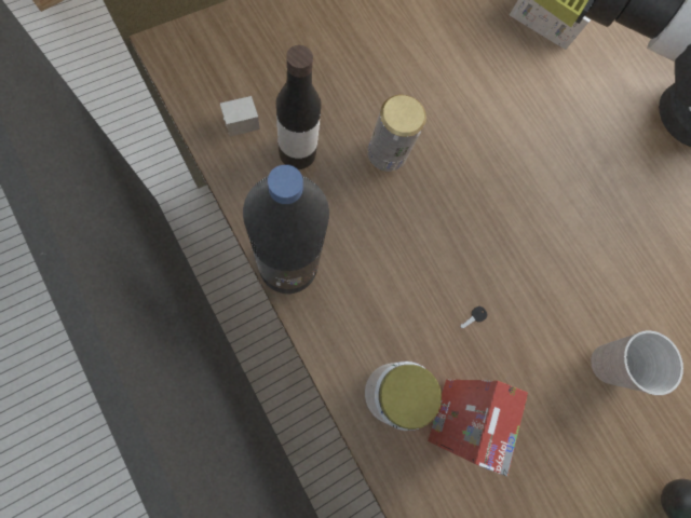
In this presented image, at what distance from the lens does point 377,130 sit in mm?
665

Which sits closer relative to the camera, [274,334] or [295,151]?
[295,151]

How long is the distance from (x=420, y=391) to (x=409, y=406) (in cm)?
2.3

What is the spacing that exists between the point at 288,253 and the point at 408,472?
38.2 centimetres

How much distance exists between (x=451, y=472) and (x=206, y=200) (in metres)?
1.022

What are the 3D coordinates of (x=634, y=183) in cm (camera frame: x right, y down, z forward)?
(50.1, -13.0, 79.6)

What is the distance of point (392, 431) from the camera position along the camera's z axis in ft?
2.134

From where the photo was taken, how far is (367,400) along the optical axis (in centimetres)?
63.5

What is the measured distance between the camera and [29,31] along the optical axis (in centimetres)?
142.6

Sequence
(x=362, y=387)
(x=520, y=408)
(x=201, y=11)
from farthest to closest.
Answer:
1. (x=201, y=11)
2. (x=362, y=387)
3. (x=520, y=408)

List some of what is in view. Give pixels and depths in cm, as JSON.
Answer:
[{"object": "block", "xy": [240, 116], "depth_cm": 70.2}, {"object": "bottle", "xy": [298, 110], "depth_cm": 58.2}, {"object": "jar", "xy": [403, 395], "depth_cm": 56.0}, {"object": "cup", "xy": [642, 360], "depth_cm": 68.3}]

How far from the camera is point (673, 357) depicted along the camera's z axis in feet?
2.091

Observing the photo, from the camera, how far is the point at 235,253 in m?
1.328

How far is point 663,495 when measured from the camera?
2.120 feet

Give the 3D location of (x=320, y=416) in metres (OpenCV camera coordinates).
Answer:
(-0.069, 0.426, 1.244)

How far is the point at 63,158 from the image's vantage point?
0.501 m

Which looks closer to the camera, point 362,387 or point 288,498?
point 362,387

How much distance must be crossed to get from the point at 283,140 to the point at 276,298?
0.229 m
